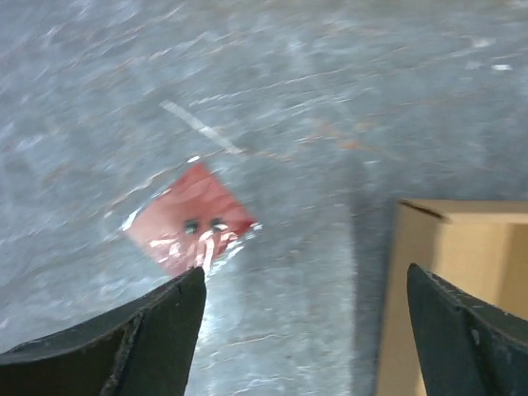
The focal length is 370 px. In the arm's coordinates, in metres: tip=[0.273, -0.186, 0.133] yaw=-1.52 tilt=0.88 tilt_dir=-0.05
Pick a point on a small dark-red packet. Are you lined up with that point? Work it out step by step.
Small dark-red packet: pixel (185, 221)
Where the gripper would land if lowered straight down: (286, 257)
Offset right in the image ≈ -0.071 m
Offset up in the image ≈ 0.027 m
Image right, in the arm's axes = (cos(yaw), sin(yaw)) = (cos(-1.52), sin(-1.52)) = (0.051, -0.999)
Image up, in the arm's axes = (-sin(yaw), cos(yaw)) = (0.999, 0.051)
Move = offset right × image right + offset up × image up = -0.071 × (0.051, -0.999) + 0.027 × (0.999, 0.051) = (0.023, 0.072) m
Goal = tip + move = (0.273, -0.186) + (0.023, 0.072) = (0.296, -0.114) m
Distance to move = √(0.023² + 0.072²) = 0.076 m
Lined up (within 0.02 m)? 0.076 ≥ 0.02, so no
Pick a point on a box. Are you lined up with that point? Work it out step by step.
Box: pixel (476, 286)
Where the gripper would land if lowered straight down: (286, 257)
Offset right in the image ≈ 0.136 m
Offset up in the image ≈ -0.022 m
Image right, in the arm's axes = (cos(yaw), sin(yaw)) = (cos(-1.52), sin(-1.52)) = (0.051, -0.999)
Image up, in the arm's axes = (-sin(yaw), cos(yaw)) = (0.999, 0.051)
Move = offset right × image right + offset up × image up = 0.136 × (0.051, -0.999) + (-0.022) × (0.999, 0.051) = (-0.015, -0.137) m
Goal = tip + move = (0.273, -0.186) + (-0.015, -0.137) = (0.258, -0.323) m
Distance to move = √((-0.015)² + (-0.137)²) = 0.138 m
Lined up (within 0.02 m)? 0.138 ≥ 0.02, so no
